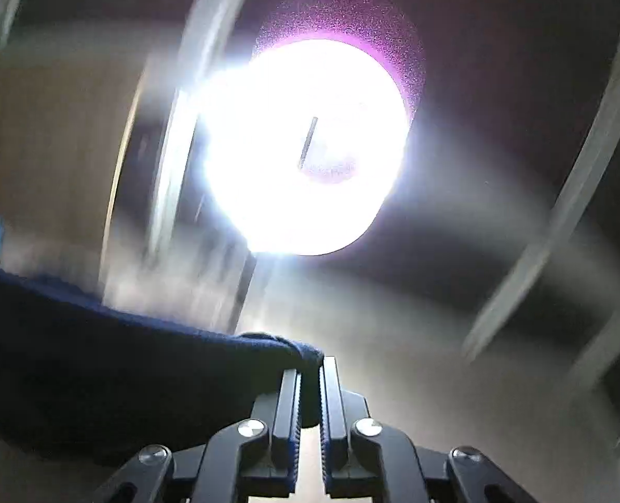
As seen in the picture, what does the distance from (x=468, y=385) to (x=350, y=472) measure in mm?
791

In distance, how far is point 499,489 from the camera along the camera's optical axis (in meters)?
0.05

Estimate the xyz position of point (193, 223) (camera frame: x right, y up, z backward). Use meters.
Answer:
(-0.279, 0.071, -0.739)

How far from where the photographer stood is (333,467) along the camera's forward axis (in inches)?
2.53

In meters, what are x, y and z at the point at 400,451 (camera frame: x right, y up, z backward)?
(0.022, -0.047, -0.062)

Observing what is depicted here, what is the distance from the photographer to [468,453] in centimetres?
6.1

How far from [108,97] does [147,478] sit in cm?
63.0

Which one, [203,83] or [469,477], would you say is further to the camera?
[203,83]

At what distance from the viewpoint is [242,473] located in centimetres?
6.0

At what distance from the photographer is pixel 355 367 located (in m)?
0.62

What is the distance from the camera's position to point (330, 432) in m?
0.07

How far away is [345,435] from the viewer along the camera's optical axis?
7.3cm

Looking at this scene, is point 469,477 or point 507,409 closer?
point 469,477

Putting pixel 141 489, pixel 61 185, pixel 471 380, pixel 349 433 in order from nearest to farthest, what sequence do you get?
pixel 141 489, pixel 349 433, pixel 61 185, pixel 471 380

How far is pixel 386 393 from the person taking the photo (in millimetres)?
581

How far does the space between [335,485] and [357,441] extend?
0.01m

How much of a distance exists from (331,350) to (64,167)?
0.68m
